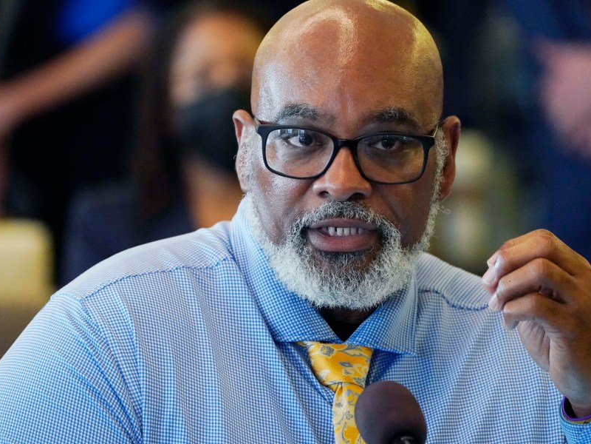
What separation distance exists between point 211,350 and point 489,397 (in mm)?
599

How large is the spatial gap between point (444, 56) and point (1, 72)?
1.81 m

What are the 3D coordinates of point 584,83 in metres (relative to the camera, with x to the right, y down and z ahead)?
(1.21, -0.57, 7.05)

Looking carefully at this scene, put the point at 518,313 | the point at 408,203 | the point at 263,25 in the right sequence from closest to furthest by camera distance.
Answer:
the point at 518,313 → the point at 408,203 → the point at 263,25

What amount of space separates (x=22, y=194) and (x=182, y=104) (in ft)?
2.43

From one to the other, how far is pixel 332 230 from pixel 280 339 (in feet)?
0.82

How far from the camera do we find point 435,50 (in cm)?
368

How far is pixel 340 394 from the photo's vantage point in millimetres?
3203

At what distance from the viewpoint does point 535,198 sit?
7.05 metres

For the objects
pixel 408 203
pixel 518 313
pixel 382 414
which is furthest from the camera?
pixel 408 203

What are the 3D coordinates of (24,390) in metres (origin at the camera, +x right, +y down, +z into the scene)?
(-0.47, 0.29, 2.92)

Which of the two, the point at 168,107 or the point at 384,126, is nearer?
the point at 384,126

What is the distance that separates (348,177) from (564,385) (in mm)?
568

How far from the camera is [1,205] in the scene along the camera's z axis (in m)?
6.81

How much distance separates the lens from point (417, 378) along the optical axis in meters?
3.43

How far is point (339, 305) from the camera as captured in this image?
339cm

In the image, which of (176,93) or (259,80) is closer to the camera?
(259,80)

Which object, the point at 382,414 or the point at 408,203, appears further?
the point at 408,203

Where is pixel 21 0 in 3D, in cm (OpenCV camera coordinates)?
(-110, -89, 677)

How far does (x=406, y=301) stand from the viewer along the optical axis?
3614 millimetres

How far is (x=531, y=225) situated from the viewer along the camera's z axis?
7.07 m

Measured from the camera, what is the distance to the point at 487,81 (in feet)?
23.1

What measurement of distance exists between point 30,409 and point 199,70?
422 centimetres
